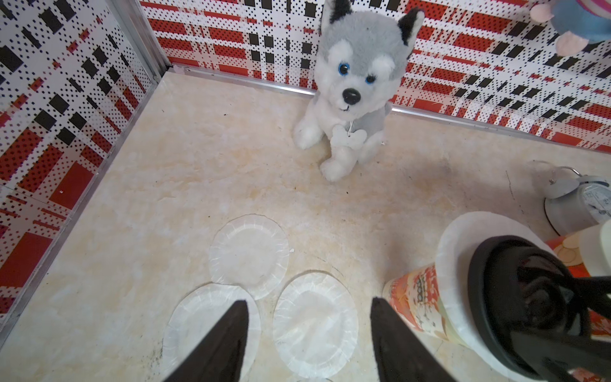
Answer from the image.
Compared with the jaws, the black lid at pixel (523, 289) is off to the right.
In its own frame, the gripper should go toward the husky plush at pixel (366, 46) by 6.4 cm to the right and 11.2 cm up.
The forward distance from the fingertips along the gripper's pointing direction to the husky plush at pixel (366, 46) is 21.8 cm.
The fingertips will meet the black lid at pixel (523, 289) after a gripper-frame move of 14.6 cm to the right, 3.6 cm down and 3.9 cm forward.
